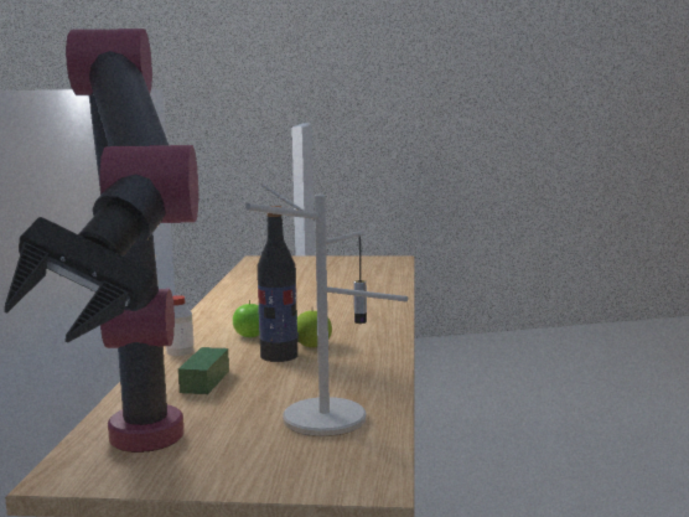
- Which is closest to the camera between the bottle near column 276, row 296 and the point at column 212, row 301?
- the bottle near column 276, row 296
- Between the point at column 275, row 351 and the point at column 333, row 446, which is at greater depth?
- the point at column 275, row 351
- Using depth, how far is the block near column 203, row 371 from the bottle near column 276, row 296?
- 0.22 m
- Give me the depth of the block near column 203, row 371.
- 1.42 m
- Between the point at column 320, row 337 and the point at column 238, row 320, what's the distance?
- 0.48 m
